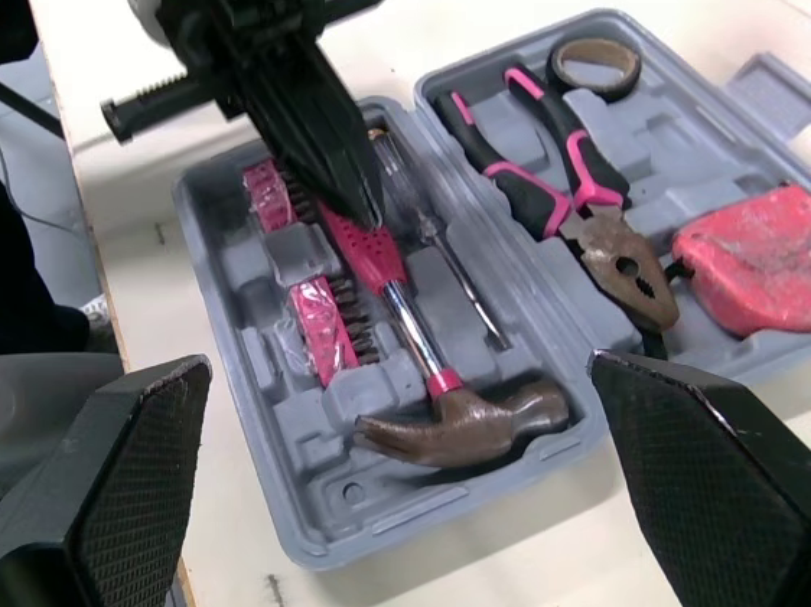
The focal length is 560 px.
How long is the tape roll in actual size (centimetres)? approx. 4.5 cm
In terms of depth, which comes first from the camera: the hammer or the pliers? the hammer
